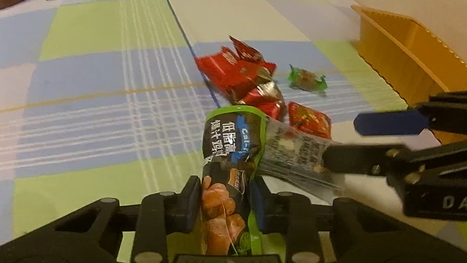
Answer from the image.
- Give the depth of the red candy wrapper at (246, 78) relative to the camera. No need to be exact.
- The distance from the camera to the red candy wrapper at (246, 78) is 22 cm.
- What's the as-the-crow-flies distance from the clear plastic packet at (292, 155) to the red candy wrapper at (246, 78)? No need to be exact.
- The estimated distance from the red candy wrapper at (246, 78) to the clear plastic packet at (292, 155) is 7 cm.
